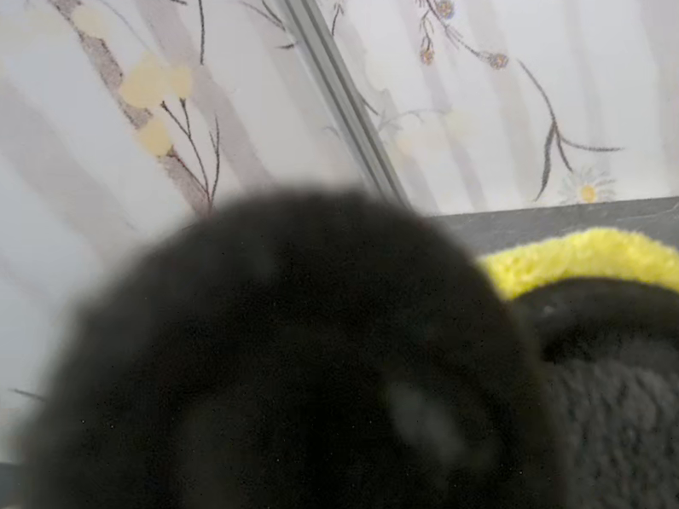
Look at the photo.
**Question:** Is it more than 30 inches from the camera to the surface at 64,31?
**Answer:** no

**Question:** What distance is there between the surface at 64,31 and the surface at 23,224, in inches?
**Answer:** 7.4

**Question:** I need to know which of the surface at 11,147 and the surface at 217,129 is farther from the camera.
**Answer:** surface at 217,129

